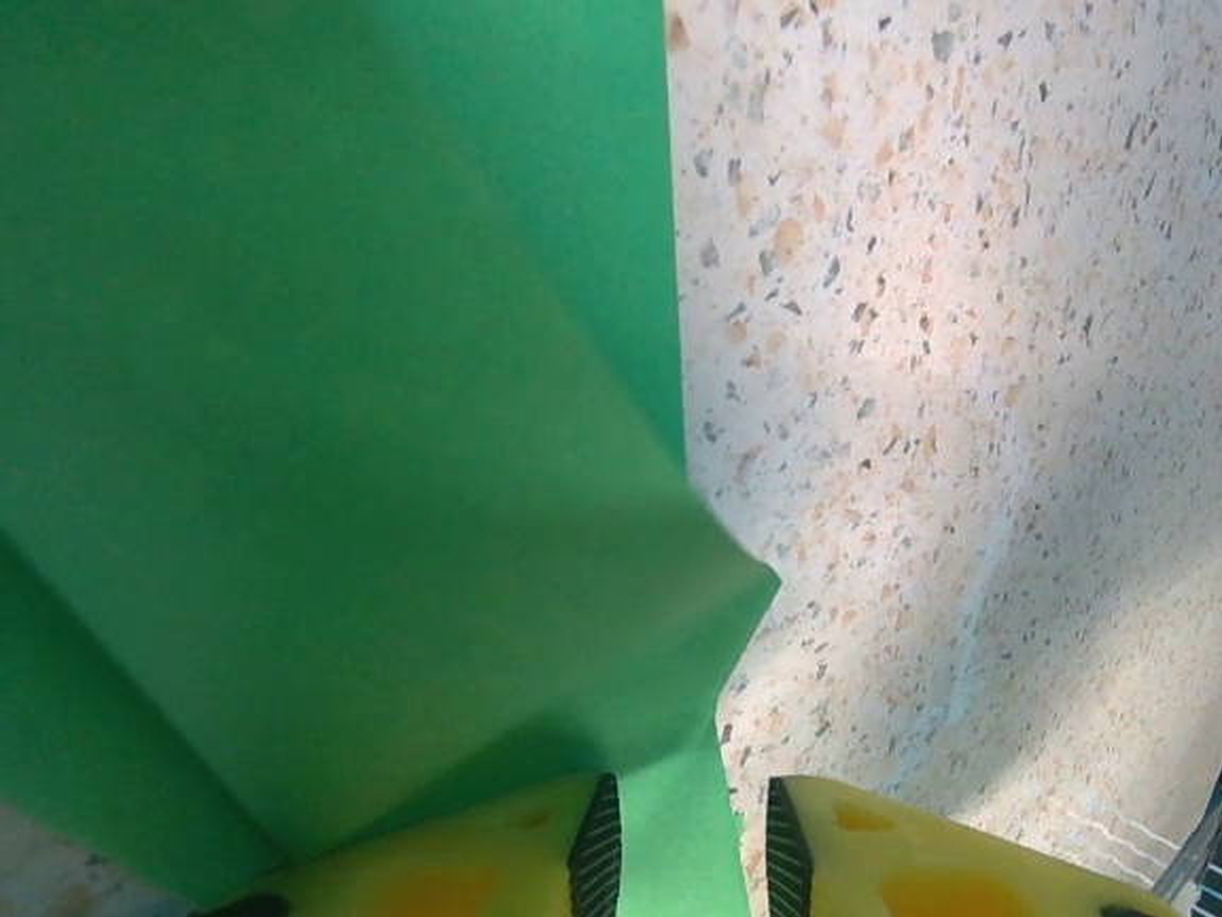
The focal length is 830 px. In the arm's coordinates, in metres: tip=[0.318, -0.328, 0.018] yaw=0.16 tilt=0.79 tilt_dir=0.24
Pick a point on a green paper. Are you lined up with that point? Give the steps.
Green paper: pixel (319, 425)
Going straight down, the gripper lands at: (653, 784)
Error right in the image ≈ -0.029 m
Error up in the image ≈ 0.051 m
Image right, in the arm's axes = (cos(yaw), sin(yaw)) = (cos(0.16), sin(0.16)) = (0.987, 0.159)
Image up, in the arm's axes = (-sin(yaw), cos(yaw)) = (-0.159, 0.987)
Move = error right × image right + error up × image up = -0.029 × (0.987, 0.159) + 0.051 × (-0.159, 0.987) = (-0.037, 0.046) m
New position = tip + move = (0.318, -0.328) + (-0.037, 0.046) = (0.281, -0.282) m
Distance to move = √((-0.037)² + 0.046²) = 0.059 m
Lined up (within 0.02 m)? 0.059 ≥ 0.02, so no
